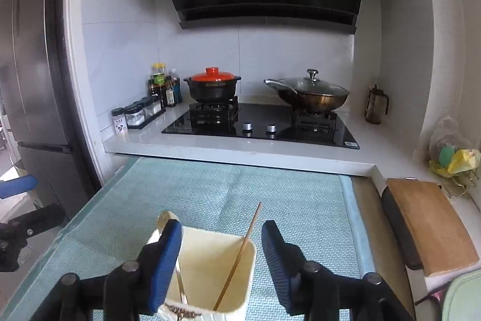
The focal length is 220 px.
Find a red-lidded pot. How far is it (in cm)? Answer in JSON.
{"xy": [213, 87], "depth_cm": 85.5}
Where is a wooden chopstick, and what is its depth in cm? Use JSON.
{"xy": [246, 243], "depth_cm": 30.9}
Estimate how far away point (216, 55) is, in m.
1.095
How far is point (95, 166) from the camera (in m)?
0.832
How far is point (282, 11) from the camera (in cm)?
80.0
